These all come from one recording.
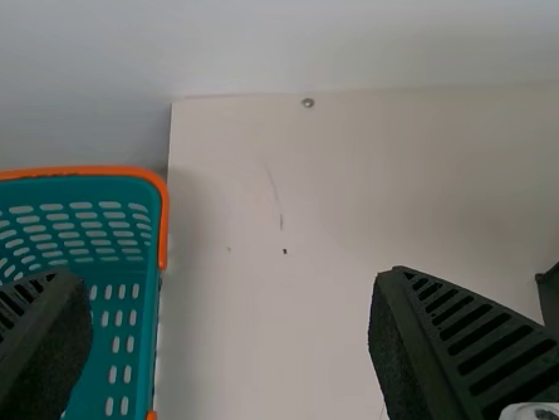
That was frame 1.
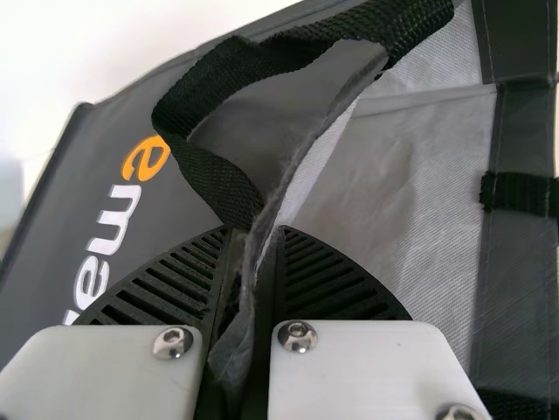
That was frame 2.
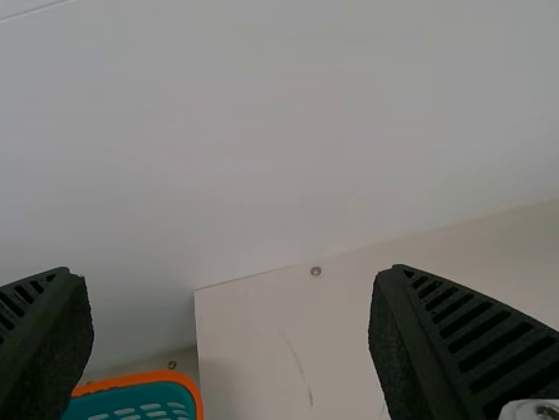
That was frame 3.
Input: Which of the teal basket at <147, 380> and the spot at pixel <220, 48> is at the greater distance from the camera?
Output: The teal basket at <147, 380> is farther.
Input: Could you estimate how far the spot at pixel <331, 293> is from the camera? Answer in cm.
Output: Roughly 63.4 centimeters from the viewpoint.
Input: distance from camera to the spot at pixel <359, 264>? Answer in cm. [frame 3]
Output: Maybe 65.7 centimeters.
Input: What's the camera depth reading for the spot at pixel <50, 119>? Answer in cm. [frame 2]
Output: 46.3 centimeters.
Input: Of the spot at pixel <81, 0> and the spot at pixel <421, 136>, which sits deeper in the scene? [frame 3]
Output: I'd go with the spot at pixel <421, 136>.
